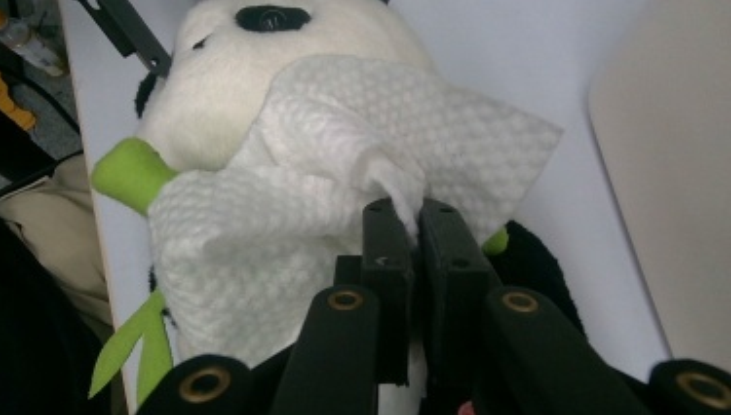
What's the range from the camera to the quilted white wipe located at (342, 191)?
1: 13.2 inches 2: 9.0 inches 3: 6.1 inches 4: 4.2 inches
4
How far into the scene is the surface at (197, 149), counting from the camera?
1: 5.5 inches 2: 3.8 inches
1
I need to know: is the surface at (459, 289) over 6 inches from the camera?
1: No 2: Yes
1
